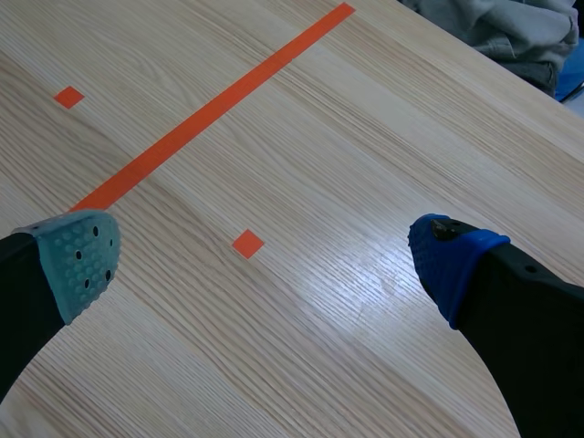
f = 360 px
Question: Checking: how far is point 57,78 from my camera right now? In centimeters, please.
Answer: 34.3 cm.

Question: How much more remote from the camera is point 349,173 than point 245,285? In centimeters, please.
Answer: 6.2 cm.

Question: Looking at this photo, what's the depth of point 453,413? In centimeters, please.
Answer: 27.7 cm.

Question: What depth does the camera see point 319,152 at? In centimeters, please.
Answer: 35.8 cm.

Question: Checking: how far is point 394,341 from my camera right now? In centimeters, please.
Answer: 29.3 cm.

Question: Point 161,329 — depth? In centimeters, please.
Answer: 26.7 cm.

